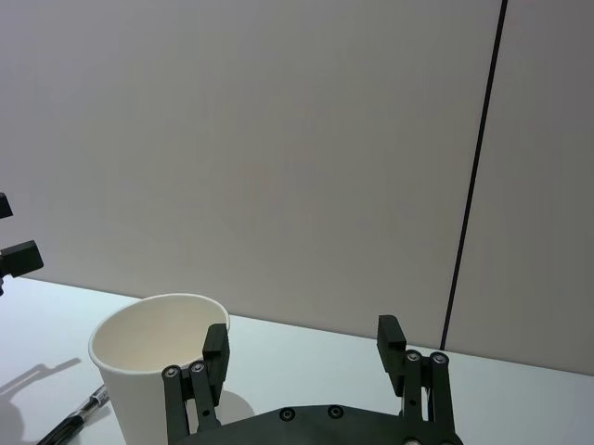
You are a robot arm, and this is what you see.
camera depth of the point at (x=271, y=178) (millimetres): 392
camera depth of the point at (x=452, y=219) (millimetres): 356
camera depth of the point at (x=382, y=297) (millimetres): 406
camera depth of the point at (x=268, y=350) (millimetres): 409
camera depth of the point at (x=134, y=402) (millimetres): 224
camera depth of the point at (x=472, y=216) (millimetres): 350
